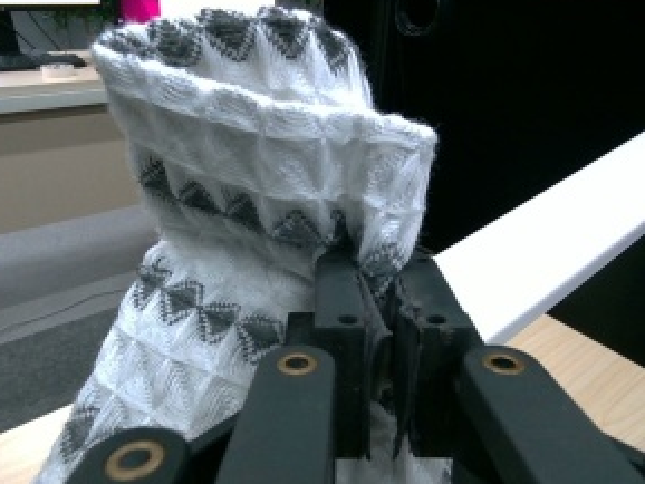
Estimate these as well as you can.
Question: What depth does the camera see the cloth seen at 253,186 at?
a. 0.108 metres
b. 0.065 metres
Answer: a.

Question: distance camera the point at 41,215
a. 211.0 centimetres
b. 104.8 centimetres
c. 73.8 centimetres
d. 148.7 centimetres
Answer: d.

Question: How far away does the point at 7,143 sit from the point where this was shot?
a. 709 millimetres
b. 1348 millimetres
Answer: b.

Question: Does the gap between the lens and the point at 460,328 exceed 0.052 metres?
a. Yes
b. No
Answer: a.

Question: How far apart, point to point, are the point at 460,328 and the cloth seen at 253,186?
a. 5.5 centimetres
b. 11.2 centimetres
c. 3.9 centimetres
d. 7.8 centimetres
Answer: a.

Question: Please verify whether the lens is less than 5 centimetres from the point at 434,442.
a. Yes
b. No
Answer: b.

